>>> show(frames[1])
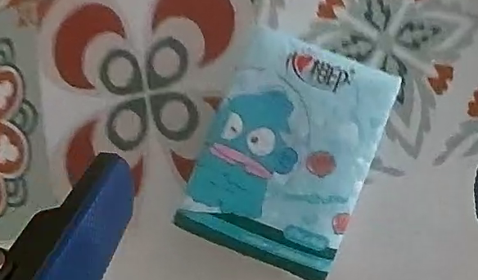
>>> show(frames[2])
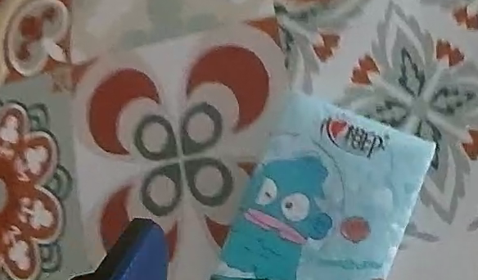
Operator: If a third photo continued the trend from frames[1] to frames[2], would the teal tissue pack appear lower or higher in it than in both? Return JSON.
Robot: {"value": "lower"}
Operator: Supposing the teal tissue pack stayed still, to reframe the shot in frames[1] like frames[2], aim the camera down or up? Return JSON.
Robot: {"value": "up"}
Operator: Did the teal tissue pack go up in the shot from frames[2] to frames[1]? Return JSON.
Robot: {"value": "yes"}
